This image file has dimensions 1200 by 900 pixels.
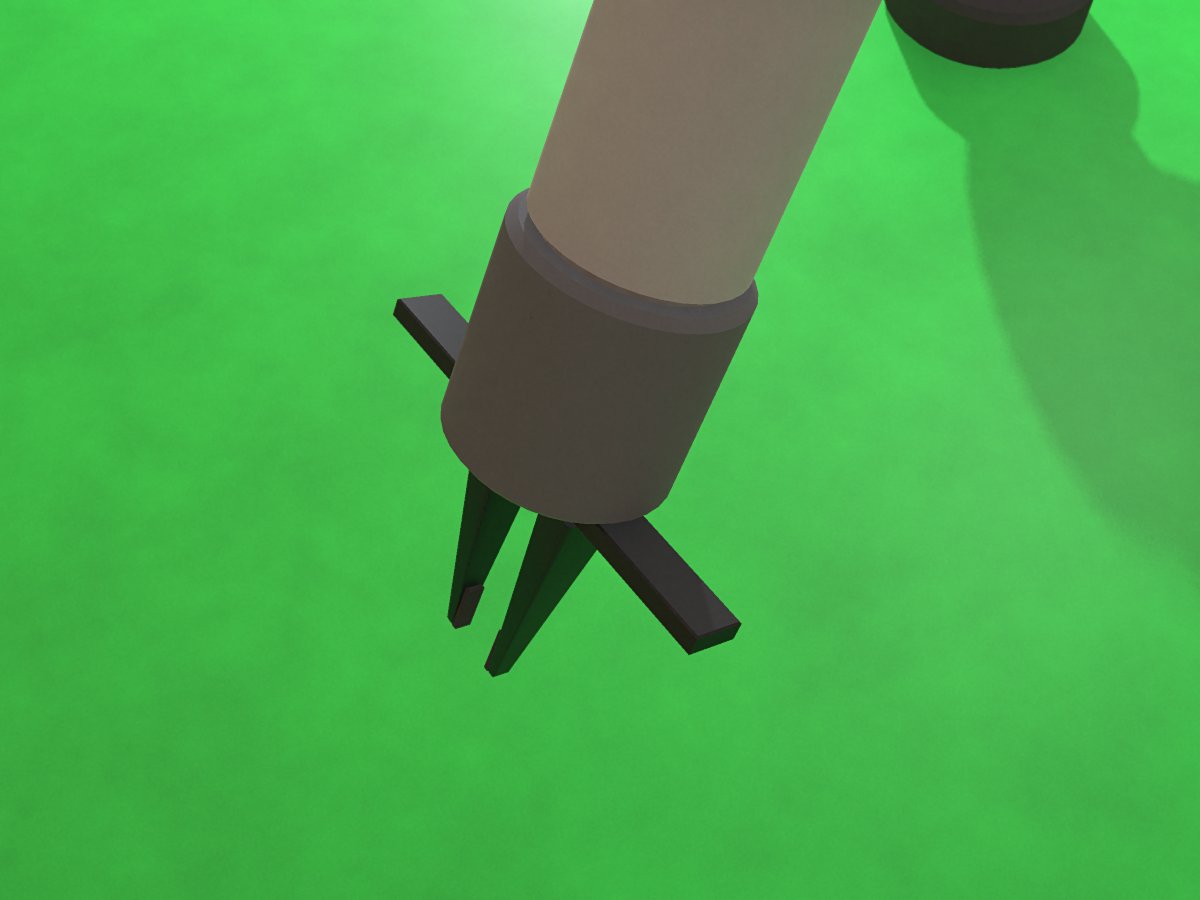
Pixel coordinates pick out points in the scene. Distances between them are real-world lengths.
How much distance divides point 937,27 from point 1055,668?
34.6 cm

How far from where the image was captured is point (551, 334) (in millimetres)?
302

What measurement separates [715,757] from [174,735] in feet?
0.644

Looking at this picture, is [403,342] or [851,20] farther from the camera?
[403,342]

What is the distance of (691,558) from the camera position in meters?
0.574

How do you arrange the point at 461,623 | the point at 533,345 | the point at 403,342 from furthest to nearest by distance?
the point at 403,342, the point at 461,623, the point at 533,345

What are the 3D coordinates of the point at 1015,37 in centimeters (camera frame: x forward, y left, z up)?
(72.2, -20.7, 20.5)

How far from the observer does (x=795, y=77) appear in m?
0.270

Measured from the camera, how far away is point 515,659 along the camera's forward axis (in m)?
0.383

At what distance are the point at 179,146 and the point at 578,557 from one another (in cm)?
42.6

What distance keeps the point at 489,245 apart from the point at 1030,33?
293 mm

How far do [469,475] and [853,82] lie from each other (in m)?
0.444

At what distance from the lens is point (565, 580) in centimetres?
36.1

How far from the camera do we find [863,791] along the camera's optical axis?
1.714 feet

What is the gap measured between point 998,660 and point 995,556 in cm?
4.6

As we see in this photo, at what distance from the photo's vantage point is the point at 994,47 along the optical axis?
0.727m

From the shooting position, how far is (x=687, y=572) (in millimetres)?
330

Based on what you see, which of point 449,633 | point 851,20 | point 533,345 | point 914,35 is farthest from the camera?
point 914,35

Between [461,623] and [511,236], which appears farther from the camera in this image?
[461,623]

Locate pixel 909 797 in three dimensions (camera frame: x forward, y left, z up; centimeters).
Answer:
(52.2, -11.1, -12.5)

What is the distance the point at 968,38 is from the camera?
72.7 centimetres

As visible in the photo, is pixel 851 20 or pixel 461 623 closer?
pixel 851 20

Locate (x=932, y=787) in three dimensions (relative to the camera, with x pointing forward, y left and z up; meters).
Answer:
(0.524, -0.120, -0.122)
